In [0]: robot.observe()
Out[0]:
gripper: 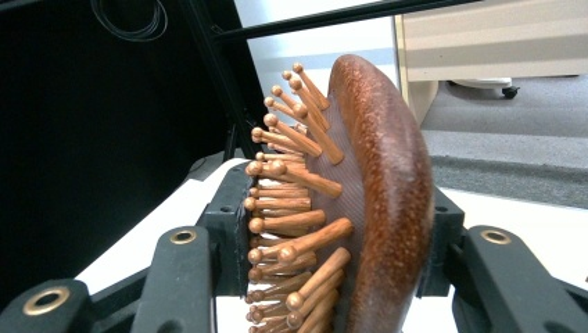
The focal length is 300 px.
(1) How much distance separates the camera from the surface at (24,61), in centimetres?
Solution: I'd estimate 96.1 cm.
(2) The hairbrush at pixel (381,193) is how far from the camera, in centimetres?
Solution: 5.9 cm.
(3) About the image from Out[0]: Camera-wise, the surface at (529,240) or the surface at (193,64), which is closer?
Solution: The surface at (529,240) is nearer.
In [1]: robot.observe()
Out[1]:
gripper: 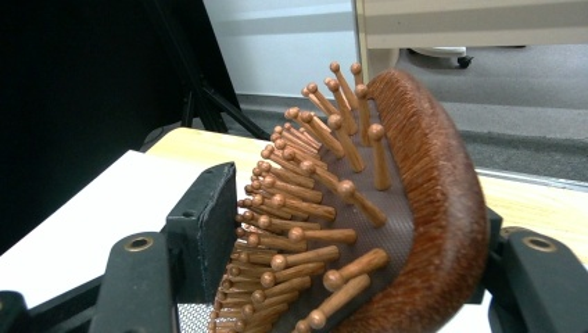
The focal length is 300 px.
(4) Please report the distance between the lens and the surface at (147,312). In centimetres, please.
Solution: It's about 5.1 cm away.
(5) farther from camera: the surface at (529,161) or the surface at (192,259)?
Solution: My answer is the surface at (529,161).
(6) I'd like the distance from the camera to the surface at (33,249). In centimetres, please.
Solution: 38.3 cm or so.
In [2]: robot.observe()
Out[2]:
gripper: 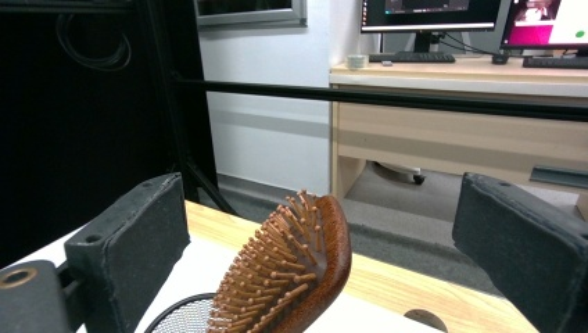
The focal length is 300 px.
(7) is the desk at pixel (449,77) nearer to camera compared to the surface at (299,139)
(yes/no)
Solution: Yes
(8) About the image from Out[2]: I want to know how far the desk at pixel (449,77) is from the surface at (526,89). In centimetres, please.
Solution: I get 23.8 cm.
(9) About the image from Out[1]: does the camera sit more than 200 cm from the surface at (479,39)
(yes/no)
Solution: No
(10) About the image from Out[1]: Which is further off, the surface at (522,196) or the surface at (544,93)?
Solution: It would be the surface at (544,93).
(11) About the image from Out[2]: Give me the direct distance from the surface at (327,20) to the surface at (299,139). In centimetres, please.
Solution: I'd say 56.4 cm.
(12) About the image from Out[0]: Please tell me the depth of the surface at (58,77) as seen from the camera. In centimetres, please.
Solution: The surface at (58,77) sits about 104.5 cm away.
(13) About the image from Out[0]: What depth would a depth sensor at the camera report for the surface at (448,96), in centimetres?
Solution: Maybe 171.7 cm.
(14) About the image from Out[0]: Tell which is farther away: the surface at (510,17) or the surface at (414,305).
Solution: The surface at (510,17), I'd say.
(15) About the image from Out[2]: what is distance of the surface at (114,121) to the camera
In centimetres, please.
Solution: It's about 138.9 cm away.
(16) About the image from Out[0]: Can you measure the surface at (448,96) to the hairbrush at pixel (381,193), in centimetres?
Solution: Straight line: 191.6 cm.
